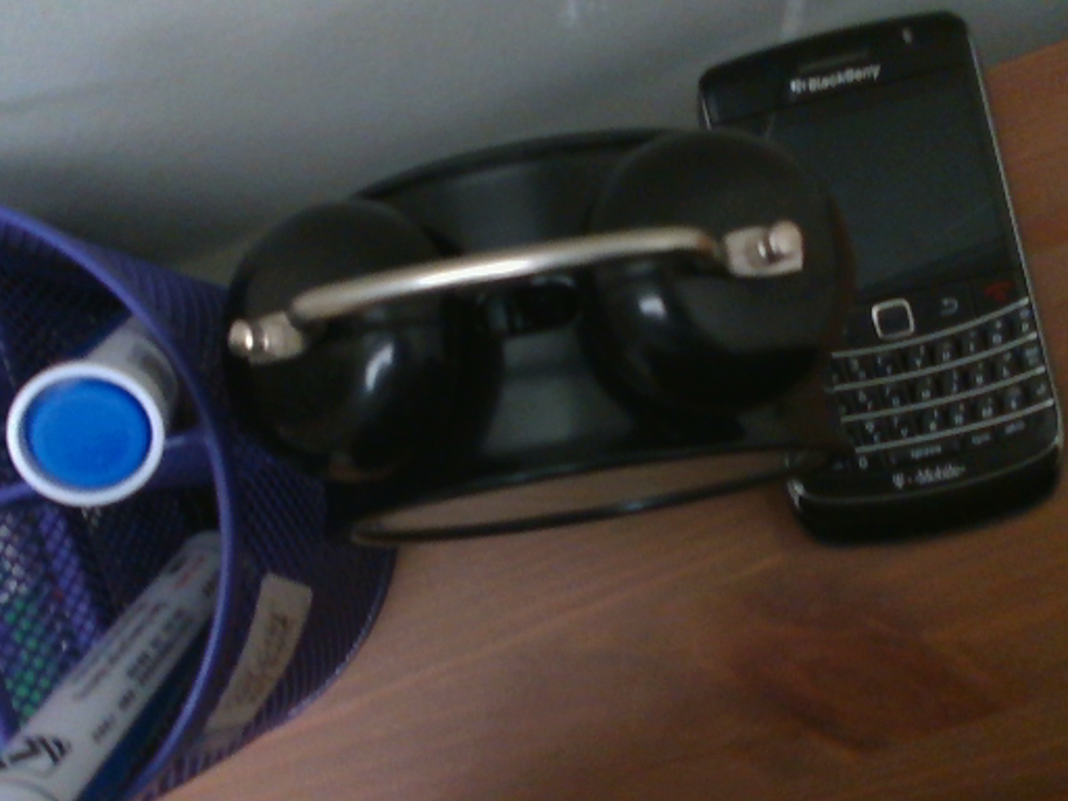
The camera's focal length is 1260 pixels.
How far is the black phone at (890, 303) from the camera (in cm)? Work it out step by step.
True size: about 10.6 cm
Edges: (828, 33), (943, 529)
Apparent size = sqrt((943 - 828)^2 + (529 - 33)^2) = 509 px
Distance = focal length * true size / apparent size = 1260 * 10.6 / 509 = 26.2 cm
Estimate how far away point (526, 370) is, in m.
0.18
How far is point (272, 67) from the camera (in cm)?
22.0
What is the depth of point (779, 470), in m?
0.23
